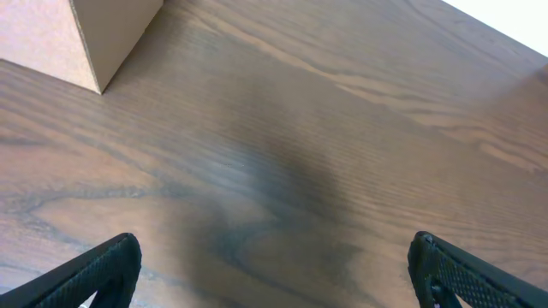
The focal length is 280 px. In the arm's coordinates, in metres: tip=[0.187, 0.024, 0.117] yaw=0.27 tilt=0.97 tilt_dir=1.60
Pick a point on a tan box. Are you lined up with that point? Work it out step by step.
Tan box: at (69, 38)
Going straight down, the gripper lands at: (214, 281)
Offset right in the image ~ -0.119 m
Offset up in the image ~ 0.139 m
Image right, in the arm's axes = (cos(yaw), sin(yaw)) = (cos(0.27), sin(0.27)) = (0.964, 0.267)
Image up, in the arm's axes = (-sin(yaw), cos(yaw)) = (-0.267, 0.964)
Move = offset right * image right + offset up * image up = -0.119 * (0.964, 0.267) + 0.139 * (-0.267, 0.964) = (-0.152, 0.102) m
Goal = tip + move = (0.187, 0.024) + (-0.152, 0.102) = (0.035, 0.126) m
Distance to move = sqrt((-0.152)**2 + 0.102**2) = 0.183 m
Lined up (within 0.02 m)? 0.183 >= 0.02, so no
